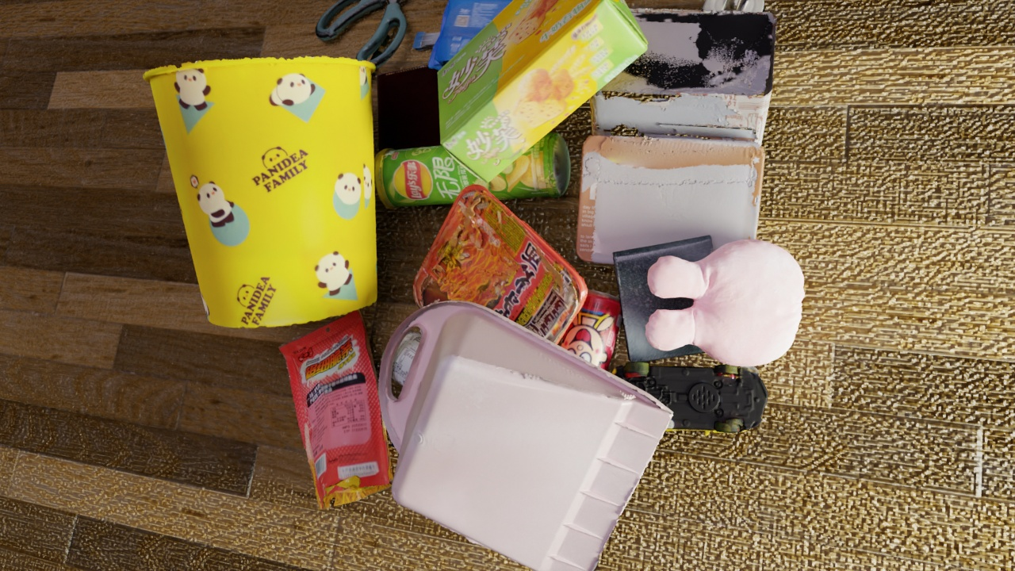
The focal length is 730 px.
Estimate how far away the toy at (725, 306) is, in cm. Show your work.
Opposite edges: (649, 288), (804, 289)
Real size across the view ~ 14.6 cm
Apparent size = sqrt((804 - 649)**2 + (289 - 288)**2) = 155 px
Distance from the camera = focal length * real size / apparent size = 730 * 14.6 / 155 = 68.8 cm
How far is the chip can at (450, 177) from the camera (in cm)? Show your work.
Opposite edges: (375, 177), (569, 163)
Real size across the view ~ 22.1 cm
Apparent size = sqrt((569 - 375)**2 + (177 - 163)**2) = 195 px
Distance from the camera = focal length * real size / apparent size = 730 * 22.1 / 195 = 82.7 cm
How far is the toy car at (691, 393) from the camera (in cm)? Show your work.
Opposite edges: (615, 373), (761, 379)
Real size across the view ~ 14.4 cm
Apparent size = sqrt((761 - 615)**2 + (379 - 373)**2) = 146 px
Distance from the camera = focal length * real size / apparent size = 730 * 14.4 / 146 = 72.0 cm
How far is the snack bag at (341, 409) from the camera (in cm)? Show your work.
Opposite edges: (318, 328), (360, 499)
Real size across the view ~ 19.9 cm
Apparent size = sqrt((360 - 318)**2 + (499 - 328)**2) = 176 px
Distance from the camera = focal length * real size / apparent size = 730 * 19.9 / 176 = 82.5 cm
